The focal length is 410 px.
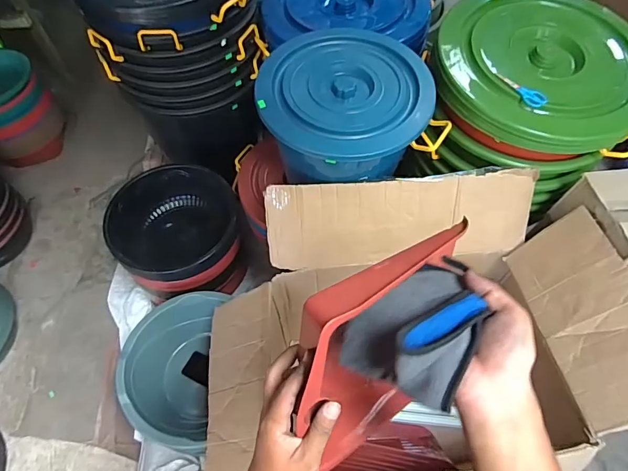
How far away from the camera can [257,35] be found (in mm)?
1196

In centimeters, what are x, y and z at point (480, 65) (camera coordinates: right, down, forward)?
(37.0, -37.9, 91.1)

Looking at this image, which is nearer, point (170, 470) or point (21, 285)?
point (170, 470)

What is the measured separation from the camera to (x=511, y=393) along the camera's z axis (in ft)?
1.061

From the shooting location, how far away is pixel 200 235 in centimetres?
141.0

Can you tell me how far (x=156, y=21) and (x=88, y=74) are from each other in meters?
1.176

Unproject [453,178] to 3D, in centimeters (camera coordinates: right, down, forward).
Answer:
(31.3, -12.8, 91.9)

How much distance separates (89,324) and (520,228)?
140.3 centimetres

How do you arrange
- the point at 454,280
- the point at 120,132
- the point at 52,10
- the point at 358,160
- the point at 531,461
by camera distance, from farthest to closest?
1. the point at 120,132
2. the point at 52,10
3. the point at 358,160
4. the point at 454,280
5. the point at 531,461

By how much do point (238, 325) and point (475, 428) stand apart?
2.473 ft

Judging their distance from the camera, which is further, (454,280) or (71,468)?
(71,468)

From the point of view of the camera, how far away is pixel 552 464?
0.325m

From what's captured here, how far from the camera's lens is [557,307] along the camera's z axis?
0.913 m

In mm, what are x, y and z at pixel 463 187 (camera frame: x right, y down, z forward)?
(340, -109, 931)

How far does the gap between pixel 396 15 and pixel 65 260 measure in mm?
1469

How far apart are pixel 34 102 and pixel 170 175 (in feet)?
2.817

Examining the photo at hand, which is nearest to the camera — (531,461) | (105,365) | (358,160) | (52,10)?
(531,461)

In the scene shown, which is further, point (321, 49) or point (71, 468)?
point (71, 468)

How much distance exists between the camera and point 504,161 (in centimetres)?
93.8

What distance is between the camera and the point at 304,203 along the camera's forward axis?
3.087 feet

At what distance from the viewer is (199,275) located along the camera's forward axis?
4.207 feet

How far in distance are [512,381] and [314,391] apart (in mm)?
168

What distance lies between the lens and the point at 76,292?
149.3cm
